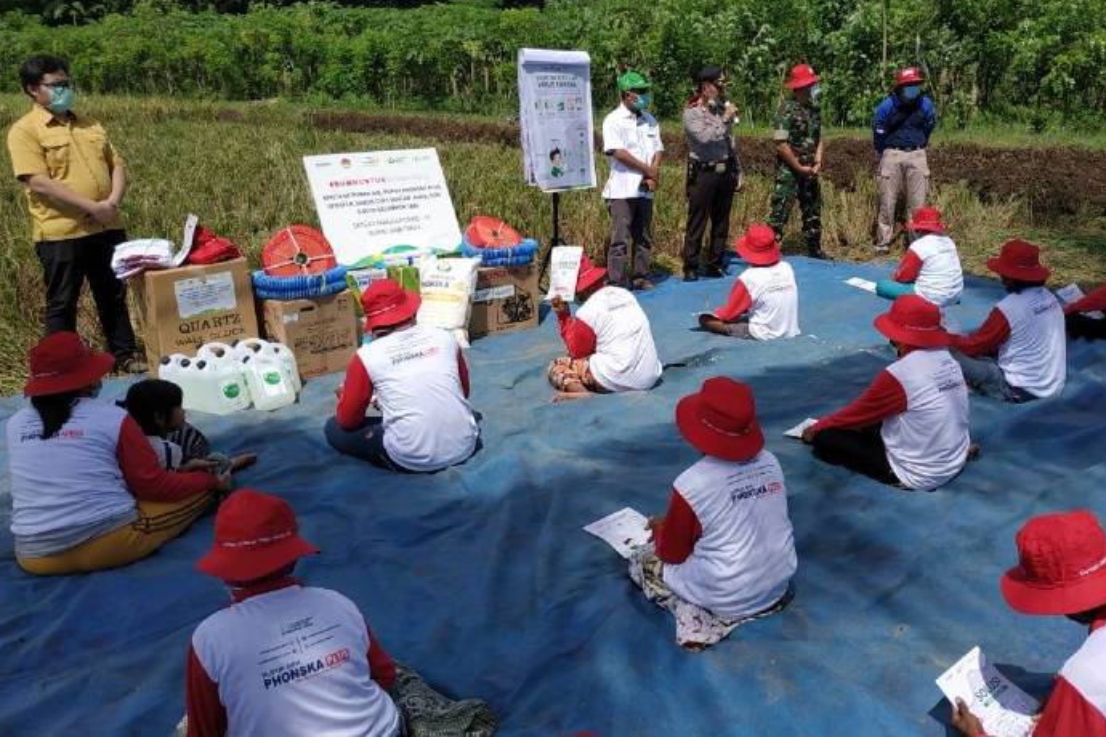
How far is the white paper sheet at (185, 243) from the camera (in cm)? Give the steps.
Endpoints: (194, 214), (176, 267)
Physical size ≈ 36.7 cm
Size in the image = √((194 − 176)² + (267 − 214)²) = 56 px
Focal length ≈ 910 px
Depth = focal length × physical size ÷ size in the image = 910 × 36.7 ÷ 56 = 596.4 cm
